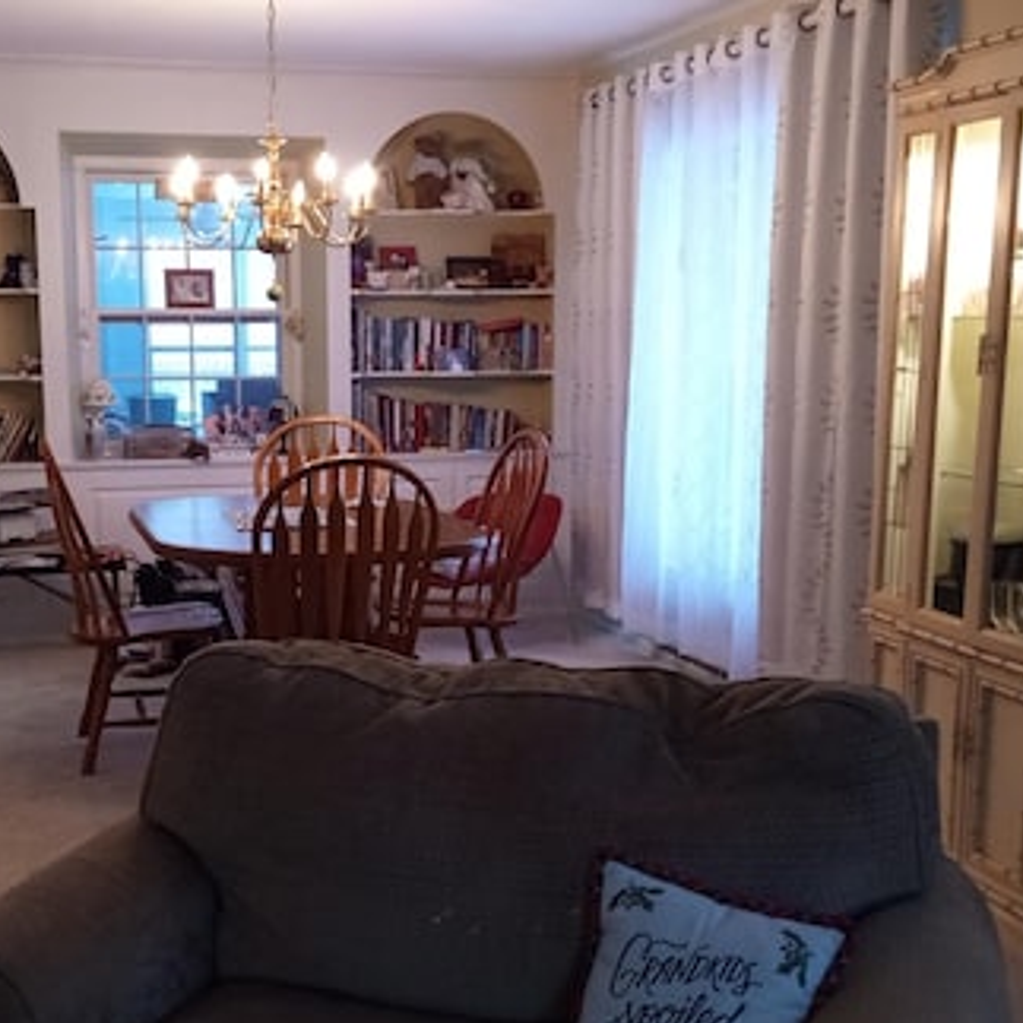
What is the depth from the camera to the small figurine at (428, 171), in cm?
685.2
